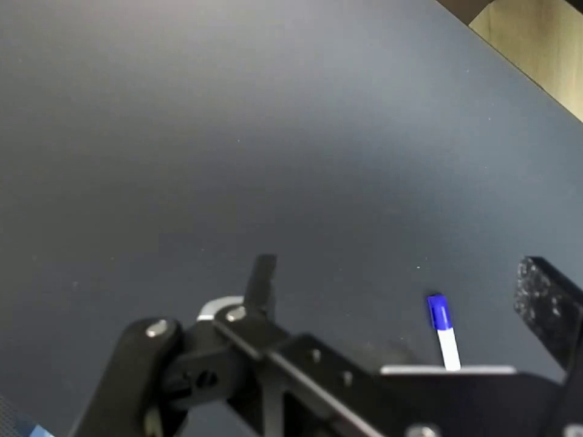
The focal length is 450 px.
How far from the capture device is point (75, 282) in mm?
551

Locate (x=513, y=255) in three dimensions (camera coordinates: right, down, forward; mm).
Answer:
(234, 39, 458)

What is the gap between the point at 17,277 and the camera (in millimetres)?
562

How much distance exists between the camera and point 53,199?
53.5 cm

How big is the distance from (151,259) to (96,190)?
0.327 feet

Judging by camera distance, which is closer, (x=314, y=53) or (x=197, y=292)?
(x=314, y=53)

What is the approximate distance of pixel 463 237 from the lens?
0.46 m

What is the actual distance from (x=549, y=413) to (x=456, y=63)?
422mm

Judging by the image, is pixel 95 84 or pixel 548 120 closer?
pixel 548 120

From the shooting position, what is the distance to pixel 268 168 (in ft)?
1.59

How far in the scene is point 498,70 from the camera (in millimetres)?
426

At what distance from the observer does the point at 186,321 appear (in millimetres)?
536

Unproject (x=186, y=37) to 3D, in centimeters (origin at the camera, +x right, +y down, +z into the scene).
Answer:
(-10.9, -18.9, 47.2)

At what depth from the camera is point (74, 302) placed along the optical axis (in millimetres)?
556

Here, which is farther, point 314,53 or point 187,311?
point 187,311

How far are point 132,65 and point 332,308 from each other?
1.125ft

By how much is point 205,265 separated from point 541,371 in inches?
15.47
